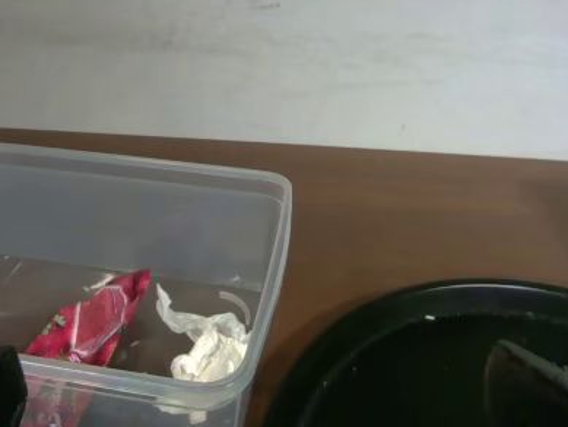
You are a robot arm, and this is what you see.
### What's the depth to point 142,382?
178 mm

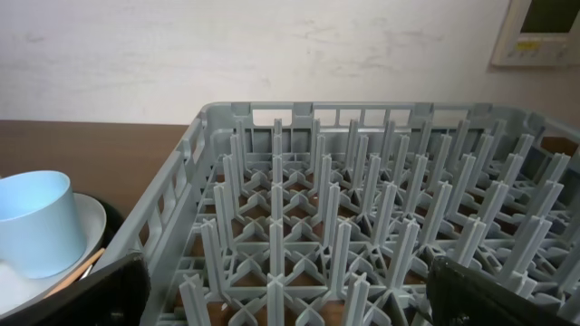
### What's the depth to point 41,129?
614 mm

